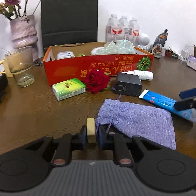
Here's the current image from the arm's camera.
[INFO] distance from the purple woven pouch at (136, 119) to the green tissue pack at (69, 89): 0.145 m
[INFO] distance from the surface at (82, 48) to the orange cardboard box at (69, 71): 0.229 m
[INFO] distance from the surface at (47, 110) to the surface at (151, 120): 0.193 m
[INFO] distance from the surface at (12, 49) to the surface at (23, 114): 0.507 m
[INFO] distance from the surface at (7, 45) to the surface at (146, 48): 0.835 m
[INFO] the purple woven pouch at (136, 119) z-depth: 0.180 m
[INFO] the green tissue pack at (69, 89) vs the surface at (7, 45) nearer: The green tissue pack at (69, 89)
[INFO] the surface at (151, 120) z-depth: 0.177 m
